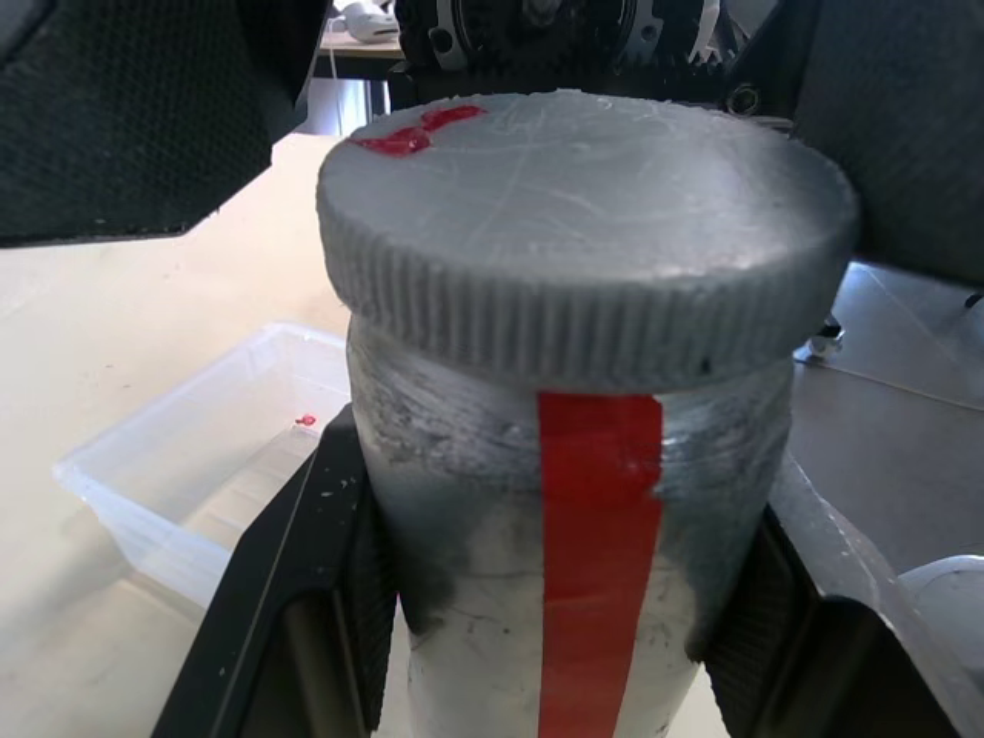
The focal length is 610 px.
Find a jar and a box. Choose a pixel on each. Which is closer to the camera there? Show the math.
Jar: pixel (585, 506), depth ≈ 5.5 cm
Box: pixel (202, 477), depth ≈ 23.7 cm
Comparison: 5.5 < 23.7
Closer: jar
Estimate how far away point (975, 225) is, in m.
0.050
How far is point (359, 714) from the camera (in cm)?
6.8
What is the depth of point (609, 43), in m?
0.116
